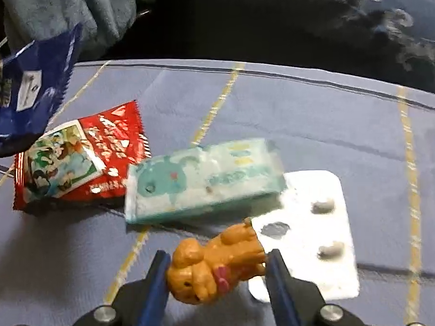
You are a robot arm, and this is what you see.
Judging from the image, the pale mint tissue pack seen at (204, 180) is about 4 inches long.
From the viewpoint of this photo, the red packet seen at (78, 161) is 7 inches away.
